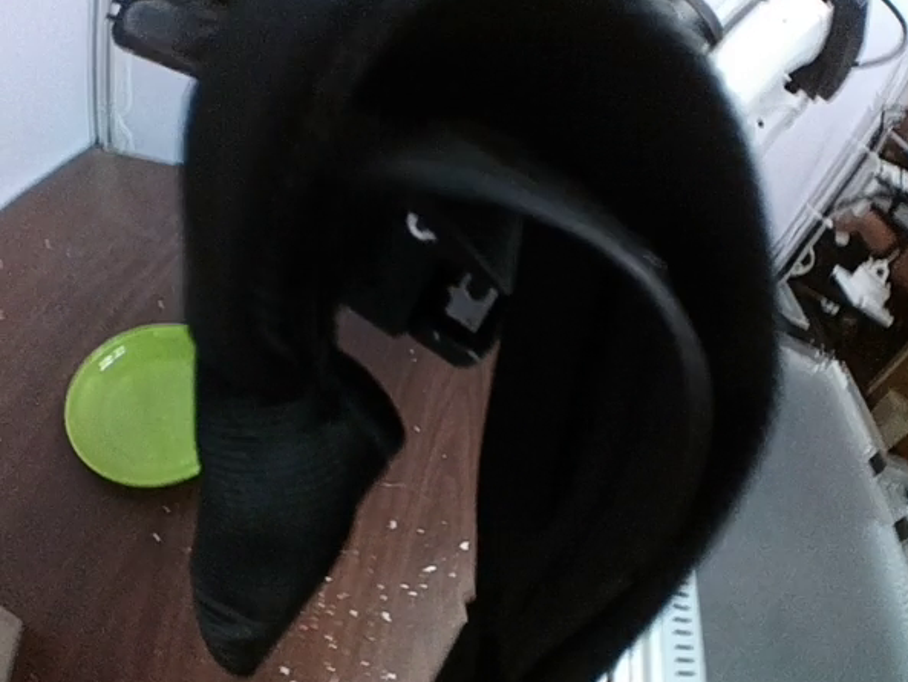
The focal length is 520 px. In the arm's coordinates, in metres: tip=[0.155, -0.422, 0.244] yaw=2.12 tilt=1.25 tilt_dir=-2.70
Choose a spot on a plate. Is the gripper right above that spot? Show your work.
Plate: at (130, 405)
Going straight down, the gripper lands: below the picture
Gap right in the picture ~ -0.232 m
Gap up in the picture ~ 0.186 m
Picture right, in the arm's axes = (cos(yaw), sin(yaw)) = (cos(2.12), sin(2.12)) = (-0.522, 0.853)
Picture up, in the arm's axes = (-sin(yaw), cos(yaw)) = (-0.853, -0.522)
Move = gap right * picture right + gap up * picture up = -0.232 * (-0.522, 0.853) + 0.186 * (-0.853, -0.522) = (-0.038, -0.295) m
Goal = tip + move = (0.155, -0.422) + (-0.038, -0.295) = (0.117, -0.717) m
Length of the move = sqrt((-0.038)**2 + (-0.295)**2) = 0.297 m
Lined up (within 0.02 m)? 0.297 >= 0.02, so no
